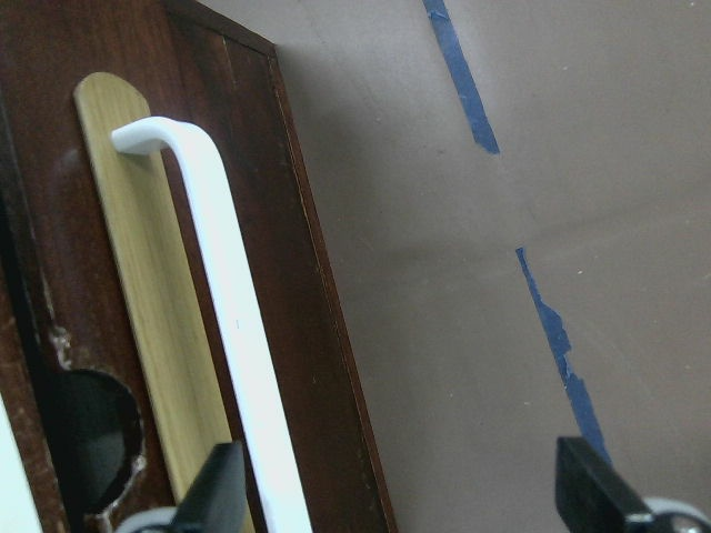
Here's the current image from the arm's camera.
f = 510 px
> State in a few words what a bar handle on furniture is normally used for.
Pulling a drawer or door open
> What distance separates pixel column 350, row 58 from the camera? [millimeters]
302
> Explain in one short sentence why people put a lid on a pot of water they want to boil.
A lid traps heat, so the water boils faster.
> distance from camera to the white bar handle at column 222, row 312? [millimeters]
155
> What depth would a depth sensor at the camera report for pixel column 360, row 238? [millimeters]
312
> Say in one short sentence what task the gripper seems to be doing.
The gripper seems to be reaching for a handle to open a drawer or door.
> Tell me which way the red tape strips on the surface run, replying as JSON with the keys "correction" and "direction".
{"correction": "the tape strips are blue, not red", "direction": "diagonally, from upper left to lower right"}
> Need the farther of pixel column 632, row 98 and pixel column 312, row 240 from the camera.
pixel column 312, row 240
